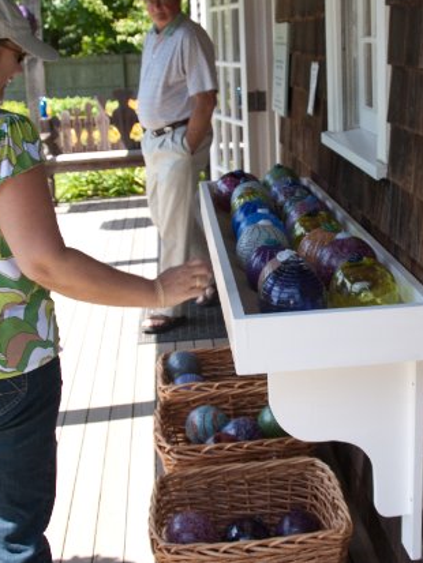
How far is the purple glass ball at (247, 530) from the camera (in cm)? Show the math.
Endpoints: (223, 530), (270, 527)
Real size ≈ 12.7 cm
Apparent size = √((270 − 223)² + (530 − 527)²) = 47 px
Focal length ≈ 920 px
Depth = focal length × real size / apparent size = 920 × 12.7 / 47 = 248.6 cm
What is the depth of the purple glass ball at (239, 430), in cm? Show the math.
Endpoints: (217, 434), (261, 431)
Real size ≈ 14.1 cm
Apparent size = √((261 − 217)² + (434 − 431)²) = 44 px
Depth = focal length × real size / apparent size = 920 × 14.1 / 44 = 294.8 cm
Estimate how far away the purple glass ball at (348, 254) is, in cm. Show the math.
Endpoints: (317, 271), (368, 244)
Real size ≈ 13.3 cm
Apparent size = √((368 − 317)² + (271 − 244)²) = 58 px
Depth = focal length × real size / apparent size = 920 × 13.3 / 58 = 211.0 cm
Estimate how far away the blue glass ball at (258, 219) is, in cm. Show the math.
Endpoints: (231, 223), (282, 220)
Real size ≈ 15.0 cm
Apparent size = √((282 − 231)² + (223 − 220)²) = 51 px
Depth = focal length × real size / apparent size = 920 × 15.0 / 51 = 270.6 cm
